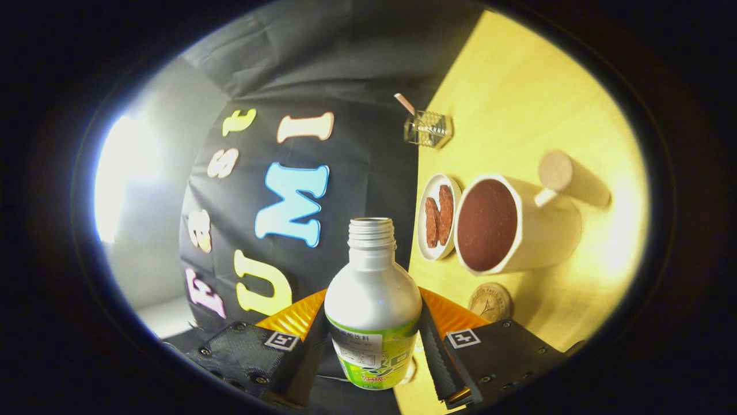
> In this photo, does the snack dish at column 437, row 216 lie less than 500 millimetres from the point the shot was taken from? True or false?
True
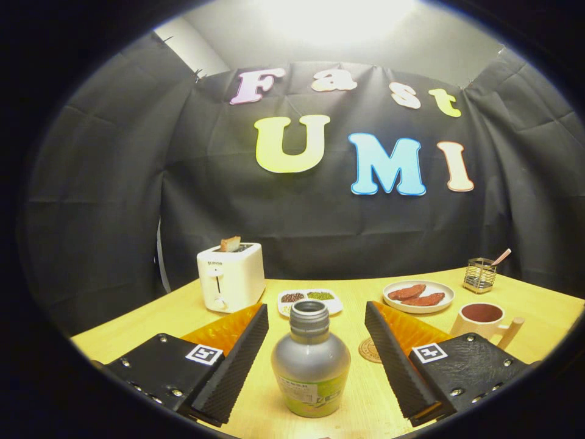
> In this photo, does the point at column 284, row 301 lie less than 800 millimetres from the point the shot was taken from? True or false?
True
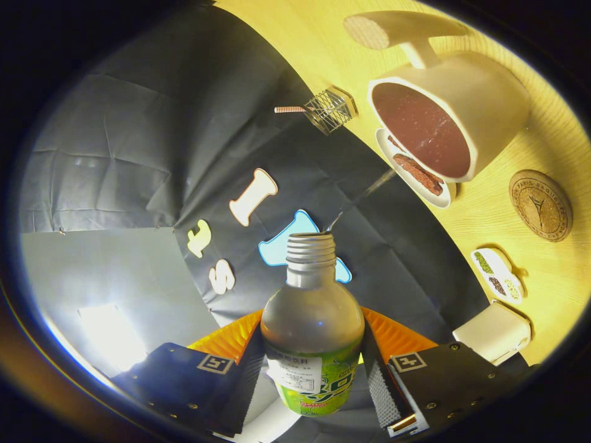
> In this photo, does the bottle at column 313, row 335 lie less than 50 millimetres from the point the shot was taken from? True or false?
False
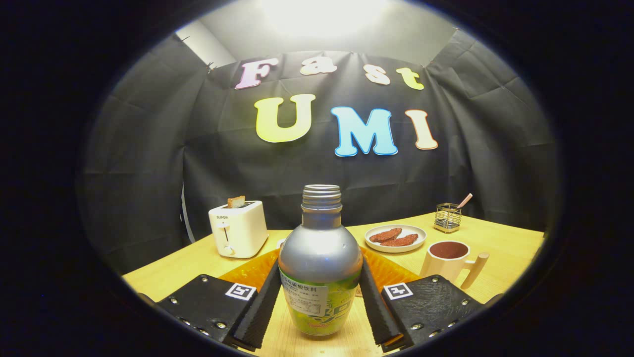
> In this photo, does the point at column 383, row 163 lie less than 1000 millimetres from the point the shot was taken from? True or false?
True
